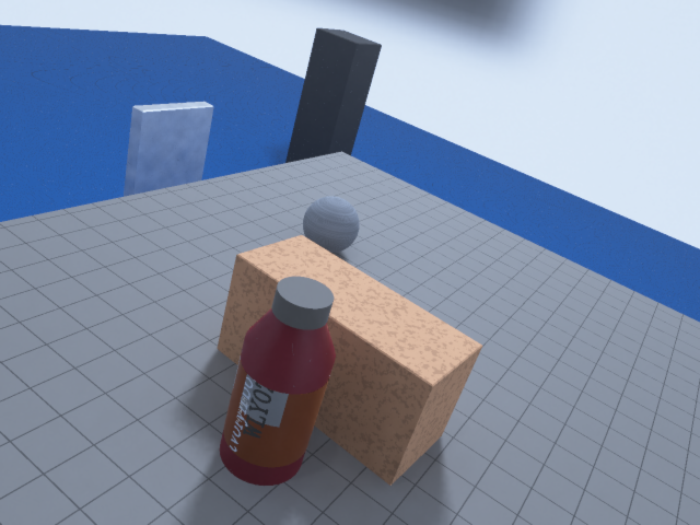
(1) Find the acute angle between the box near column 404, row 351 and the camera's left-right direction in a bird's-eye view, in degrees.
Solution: 37
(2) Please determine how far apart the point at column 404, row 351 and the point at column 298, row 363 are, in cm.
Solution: 7
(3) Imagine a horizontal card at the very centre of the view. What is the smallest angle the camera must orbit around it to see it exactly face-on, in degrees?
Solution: 63
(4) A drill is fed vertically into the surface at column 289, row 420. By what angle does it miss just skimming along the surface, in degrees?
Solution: 0
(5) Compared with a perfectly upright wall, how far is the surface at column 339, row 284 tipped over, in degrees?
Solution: 90
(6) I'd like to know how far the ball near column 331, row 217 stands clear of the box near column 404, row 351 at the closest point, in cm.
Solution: 12
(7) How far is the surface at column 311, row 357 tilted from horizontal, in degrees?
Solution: 62
